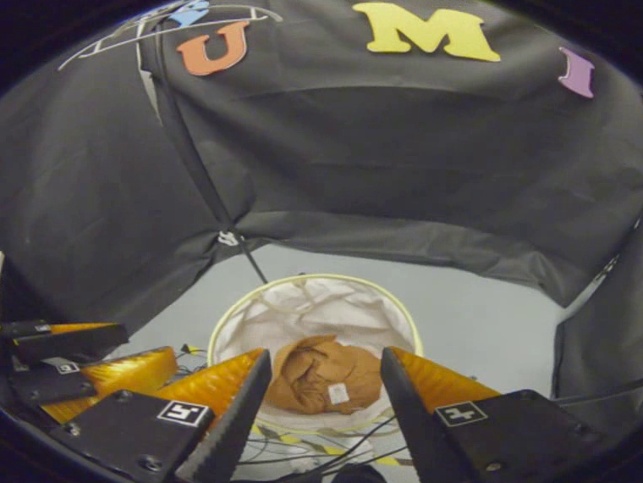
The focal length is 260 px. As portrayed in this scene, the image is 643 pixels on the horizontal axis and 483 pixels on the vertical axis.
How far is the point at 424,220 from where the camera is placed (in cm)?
87.4

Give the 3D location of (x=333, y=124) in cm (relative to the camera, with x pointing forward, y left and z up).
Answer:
(68.4, -3.4, 39.9)

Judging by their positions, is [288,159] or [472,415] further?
[288,159]

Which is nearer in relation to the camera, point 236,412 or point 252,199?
point 236,412

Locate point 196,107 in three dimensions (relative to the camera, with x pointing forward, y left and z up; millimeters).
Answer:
(597, 380, 497)

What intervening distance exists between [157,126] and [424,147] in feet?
2.79

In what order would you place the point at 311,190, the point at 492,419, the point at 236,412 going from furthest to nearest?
the point at 311,190 → the point at 236,412 → the point at 492,419

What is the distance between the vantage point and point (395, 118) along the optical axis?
632mm

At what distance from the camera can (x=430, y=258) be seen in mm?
797

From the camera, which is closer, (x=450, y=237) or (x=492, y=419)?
(x=492, y=419)

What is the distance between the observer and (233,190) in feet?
2.91

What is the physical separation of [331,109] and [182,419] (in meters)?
0.79

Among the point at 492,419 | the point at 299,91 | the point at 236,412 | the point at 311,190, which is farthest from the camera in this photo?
the point at 311,190

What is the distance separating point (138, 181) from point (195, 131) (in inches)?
13.15

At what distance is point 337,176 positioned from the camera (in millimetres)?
824

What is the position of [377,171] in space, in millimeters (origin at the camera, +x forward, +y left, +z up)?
(782, -177, 260)

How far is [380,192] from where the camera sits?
843mm

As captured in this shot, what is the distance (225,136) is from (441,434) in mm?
876

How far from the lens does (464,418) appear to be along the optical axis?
2.13 inches

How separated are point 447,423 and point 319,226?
929mm

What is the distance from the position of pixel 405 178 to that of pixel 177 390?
83.2cm

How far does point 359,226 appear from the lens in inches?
36.72

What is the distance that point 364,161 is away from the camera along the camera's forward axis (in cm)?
76.4
